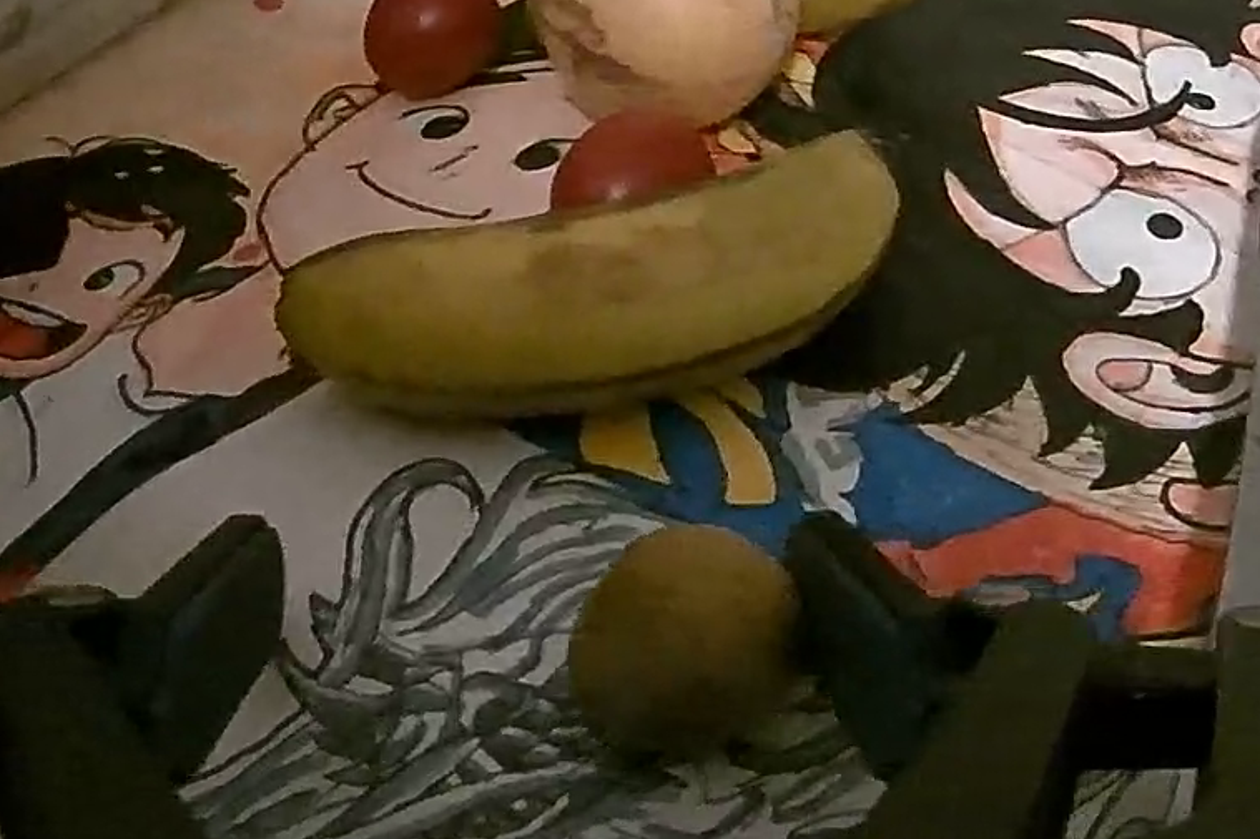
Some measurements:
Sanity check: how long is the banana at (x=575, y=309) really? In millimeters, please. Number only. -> 95
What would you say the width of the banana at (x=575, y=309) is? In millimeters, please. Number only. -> 30
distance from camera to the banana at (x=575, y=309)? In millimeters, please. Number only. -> 182
